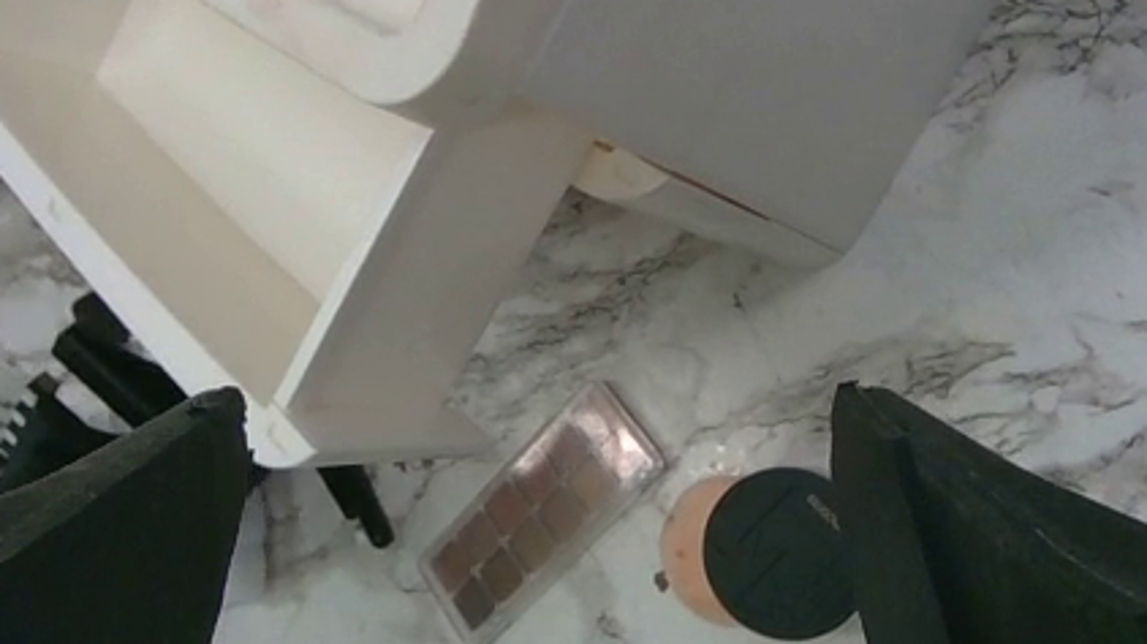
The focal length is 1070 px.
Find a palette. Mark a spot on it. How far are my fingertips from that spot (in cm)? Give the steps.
Where the fingertips would meet: at (542, 411), depth ≈ 14.9 cm
Palette: at (591, 460), depth ≈ 47.1 cm
Ahead = object depth - fingertip depth = 47.1 - 14.9 = 32.2 cm
Right of the fingertips ≈ 0.9 cm
Down from the fingertips ≈ 6.4 cm
Straight-line distance = √(ahead² + right² + down²) = √(32.2² + 0.9² + 6.4²) = 32.8 cm
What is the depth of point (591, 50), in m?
0.247
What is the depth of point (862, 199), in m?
0.409
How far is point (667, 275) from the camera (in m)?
0.470
